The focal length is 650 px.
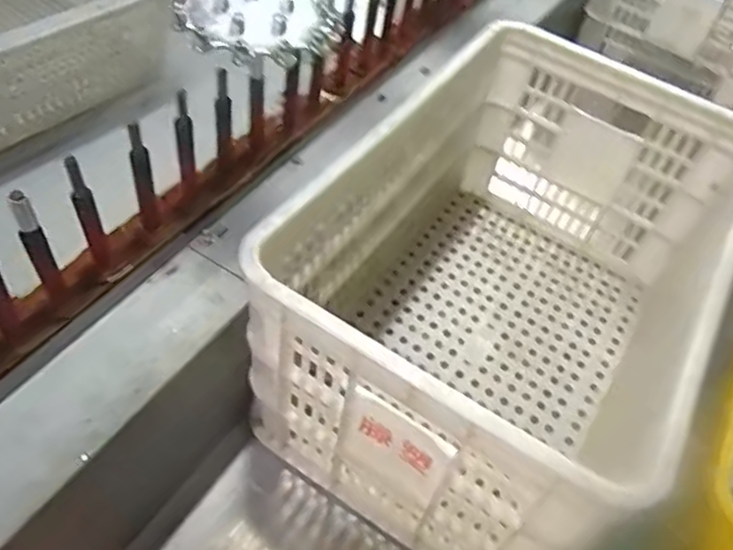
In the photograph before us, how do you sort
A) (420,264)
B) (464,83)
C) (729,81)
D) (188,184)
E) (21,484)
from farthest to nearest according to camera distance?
1. (729,81)
2. (420,264)
3. (464,83)
4. (188,184)
5. (21,484)

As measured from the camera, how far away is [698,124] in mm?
751

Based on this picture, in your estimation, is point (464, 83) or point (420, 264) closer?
point (464, 83)

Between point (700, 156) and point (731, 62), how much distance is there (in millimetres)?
479

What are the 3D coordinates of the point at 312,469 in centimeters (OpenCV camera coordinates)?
(-5.6, 20.4, 69.9)

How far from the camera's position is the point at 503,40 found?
0.787 metres

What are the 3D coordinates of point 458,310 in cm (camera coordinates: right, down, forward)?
(11.9, 4.5, 84.5)

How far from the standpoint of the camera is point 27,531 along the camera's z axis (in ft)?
1.557

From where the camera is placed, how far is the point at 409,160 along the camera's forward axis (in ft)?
2.423

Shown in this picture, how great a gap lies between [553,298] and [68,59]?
65.8cm

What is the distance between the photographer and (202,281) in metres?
0.622

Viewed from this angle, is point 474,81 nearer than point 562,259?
Yes

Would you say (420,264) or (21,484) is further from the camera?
(420,264)

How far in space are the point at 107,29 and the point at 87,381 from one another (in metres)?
0.397

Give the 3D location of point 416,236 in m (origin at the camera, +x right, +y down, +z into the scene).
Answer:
(0.069, -0.055, 0.896)

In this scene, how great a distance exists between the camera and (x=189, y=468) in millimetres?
667

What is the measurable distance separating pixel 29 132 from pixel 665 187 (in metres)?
0.746

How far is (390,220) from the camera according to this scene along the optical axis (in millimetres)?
780

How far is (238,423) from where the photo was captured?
2.379ft

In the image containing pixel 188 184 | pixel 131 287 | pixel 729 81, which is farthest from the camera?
pixel 729 81

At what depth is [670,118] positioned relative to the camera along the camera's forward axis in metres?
0.758

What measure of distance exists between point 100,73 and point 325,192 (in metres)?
0.377

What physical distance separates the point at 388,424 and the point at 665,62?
993mm
